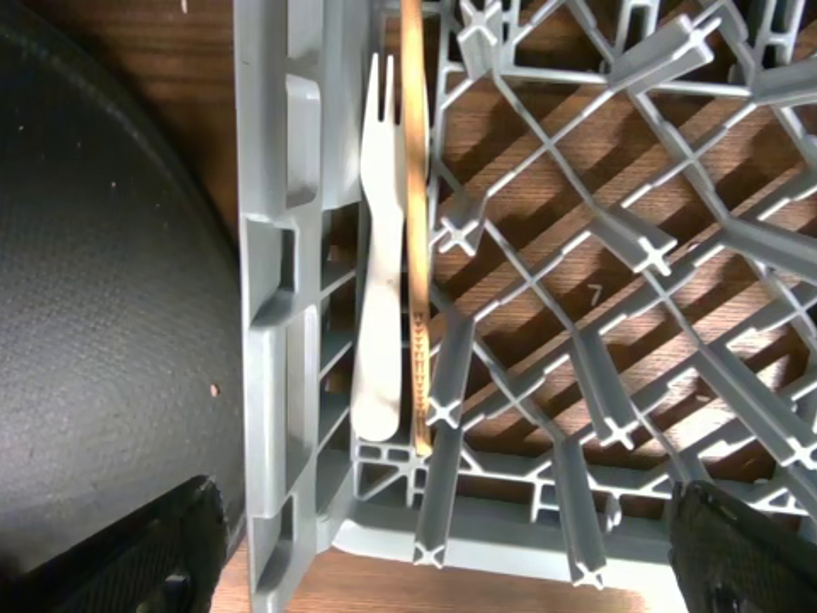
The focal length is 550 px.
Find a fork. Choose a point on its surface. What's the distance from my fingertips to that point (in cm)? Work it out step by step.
Where the fingertips would meet: pixel (448, 508), depth ≈ 9.5 cm
Fork: pixel (377, 368), depth ≈ 24.5 cm
Forward = object depth - fingertip depth = 24.5 - 9.5 = 15.0 cm
Right of the fingertips ≈ -3.2 cm
Down from the fingertips ≈ -0.7 cm
Straight-line distance = sqrt(forward^2 + right^2 + down^2) = sqrt(15.0^2 + (-3.2)^2 + (-0.7)^2) = 15.4 cm
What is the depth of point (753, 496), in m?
0.257
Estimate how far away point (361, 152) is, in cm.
21.3
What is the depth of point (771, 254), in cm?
18.3
